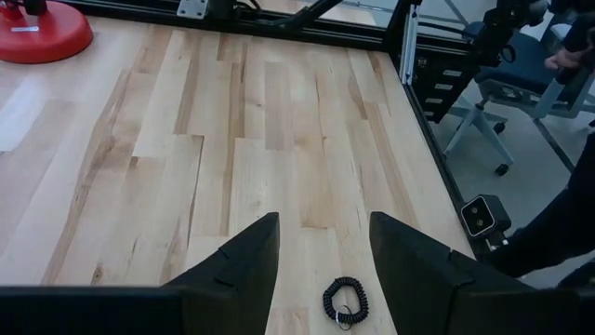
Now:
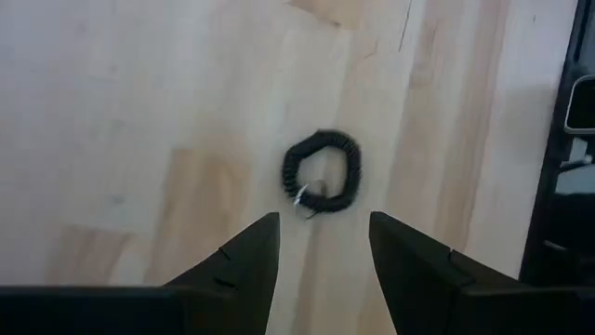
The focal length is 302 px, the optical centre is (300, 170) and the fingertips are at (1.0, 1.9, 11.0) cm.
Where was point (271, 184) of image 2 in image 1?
[320, 314]
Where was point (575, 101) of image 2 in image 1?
[466, 220]
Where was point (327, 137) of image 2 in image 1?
[341, 281]
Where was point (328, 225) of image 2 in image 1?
[360, 331]
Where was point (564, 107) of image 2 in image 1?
[465, 225]
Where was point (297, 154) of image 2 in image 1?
[328, 294]
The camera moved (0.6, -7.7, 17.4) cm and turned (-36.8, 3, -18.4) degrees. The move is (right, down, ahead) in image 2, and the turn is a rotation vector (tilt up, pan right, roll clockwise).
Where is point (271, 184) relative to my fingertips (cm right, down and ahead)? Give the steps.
Match in image 1: (320, 314)
Lens distortion: small
With the camera's turn undone = (320, 314) rotated by (36.8, -3, 18.4) degrees = (290, 109)
Disparity in y = 109 - 184 = -75 px
Pixels from centre = 109 - 170 = -61 px
Depth = (focal length * move down - pixels from centre * move ahead) / disparity = (302 * (-7.7) - (-61) * 17.4) / (-75) = (-2325.4 - (-1061.4)) / (-75) = -1264 / (-75) = 16.9 cm
Right of the camera = (x - centre x) * depth / focal length = (271 - 300) * 16.9 / 302 = -1.6 cm
Down from the camera = (y - centre y) * depth / focal length = (184 - 170) * 16.9 / 302 = 0.8 cm
Offset = (right, down, depth) - fingertips = (-1.6, 0.8, 16.9) - (1.0, 1.9, 11.0) = (-2.6, -1.1, 5.9) cm
Would closing now pinch that exact spot? no
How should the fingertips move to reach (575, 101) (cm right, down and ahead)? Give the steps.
Match in image 1: (466, 220)
Lens distortion: small
With the camera's turn undone = (466, 220) rotated by (36.8, -3, 18.4) degrees = (461, 72)
Disparity in x = 461 - 575 = -114 px
Pixels from centre = 461 - 300 = 161 px
Depth = (focal length * move right - pixels from centre * move ahead) / disparity = (302 * 0.6 - 161 * 17.4) / (-114) = (181.2 - 2801.4) / (-114) = -2620.2 / (-114) = 23.0 cm
Right of the camera ~ 21.3 cm
Down from the camera ~ -5.3 cm
Offset = (right, down, depth) - fingertips = (21.3, -5.3, 23.0) - (1.0, 1.9, 11.0) = (20.3, -7.2, 12.0) cm
Would closing now pinch that exact spot? no
